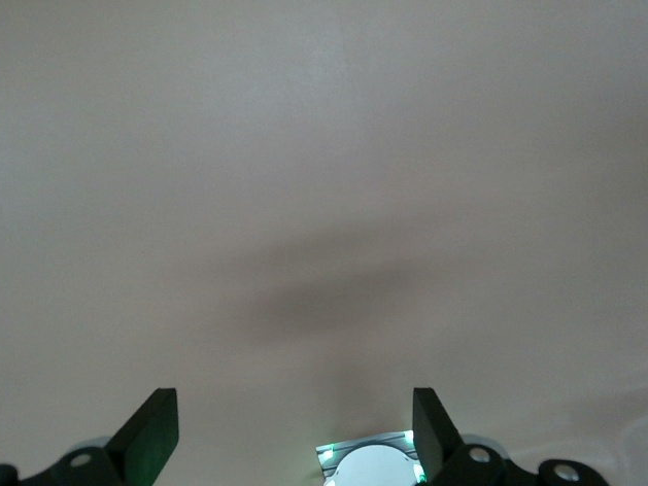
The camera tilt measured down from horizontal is 75°.
